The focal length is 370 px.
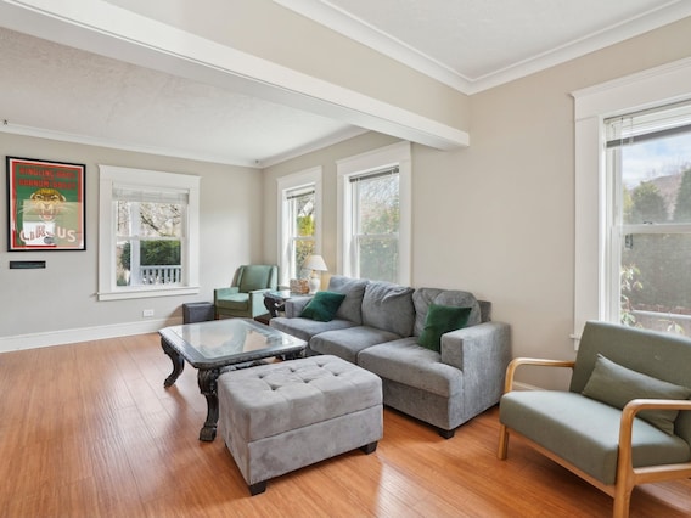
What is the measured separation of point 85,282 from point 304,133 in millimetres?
3433

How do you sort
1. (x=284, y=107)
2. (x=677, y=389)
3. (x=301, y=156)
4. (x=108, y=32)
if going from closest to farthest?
(x=108, y=32) < (x=677, y=389) < (x=284, y=107) < (x=301, y=156)

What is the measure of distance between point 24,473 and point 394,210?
3.55 metres

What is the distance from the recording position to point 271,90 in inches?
80.6

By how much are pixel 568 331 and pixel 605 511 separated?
46.9 inches

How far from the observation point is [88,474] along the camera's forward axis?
6.49ft

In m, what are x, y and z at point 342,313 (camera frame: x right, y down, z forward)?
(-0.04, 0.58, 3.95)

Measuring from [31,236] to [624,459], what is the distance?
226 inches

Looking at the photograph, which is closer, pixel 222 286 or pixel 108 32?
pixel 108 32

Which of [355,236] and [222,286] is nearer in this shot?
[355,236]

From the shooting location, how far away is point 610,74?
250 cm

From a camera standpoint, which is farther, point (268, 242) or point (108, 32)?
point (268, 242)

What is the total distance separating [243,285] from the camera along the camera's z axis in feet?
18.9

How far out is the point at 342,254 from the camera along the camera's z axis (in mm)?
4537

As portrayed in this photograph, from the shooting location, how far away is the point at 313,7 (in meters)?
2.11

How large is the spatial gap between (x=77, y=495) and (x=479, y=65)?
378cm

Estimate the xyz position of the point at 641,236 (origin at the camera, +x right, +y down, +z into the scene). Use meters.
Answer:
(1.93, -0.15, 2.48)

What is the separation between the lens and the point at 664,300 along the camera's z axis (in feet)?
7.90

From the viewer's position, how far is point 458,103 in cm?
317

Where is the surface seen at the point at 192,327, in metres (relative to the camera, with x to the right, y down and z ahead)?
(-1.41, 0.63, 3.34)

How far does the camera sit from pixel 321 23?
7.20 ft

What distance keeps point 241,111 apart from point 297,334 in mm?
2328

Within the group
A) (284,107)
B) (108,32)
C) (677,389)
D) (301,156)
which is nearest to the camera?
(108,32)
